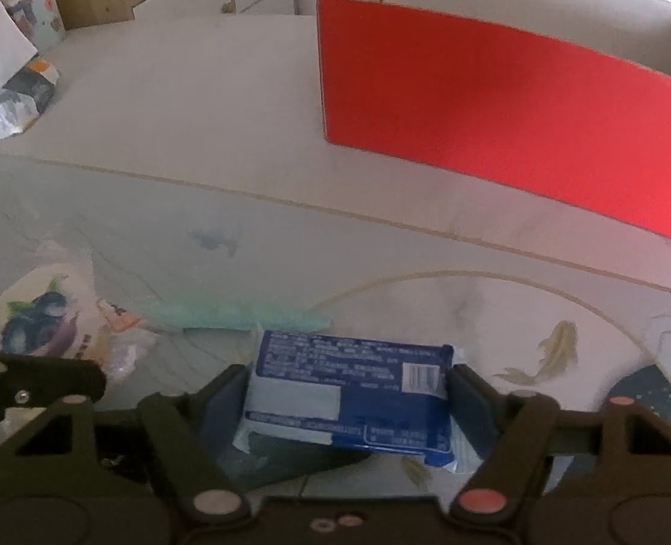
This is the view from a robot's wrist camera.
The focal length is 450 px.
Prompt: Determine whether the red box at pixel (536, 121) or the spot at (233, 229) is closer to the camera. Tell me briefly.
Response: The red box at pixel (536, 121), it seems.

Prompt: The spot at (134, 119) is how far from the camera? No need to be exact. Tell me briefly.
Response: Around 0.35 m.

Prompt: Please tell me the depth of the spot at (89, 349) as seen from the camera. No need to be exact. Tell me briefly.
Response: Roughly 0.15 m.

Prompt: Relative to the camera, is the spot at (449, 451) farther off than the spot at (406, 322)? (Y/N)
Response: N

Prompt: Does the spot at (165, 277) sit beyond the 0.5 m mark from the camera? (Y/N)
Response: N

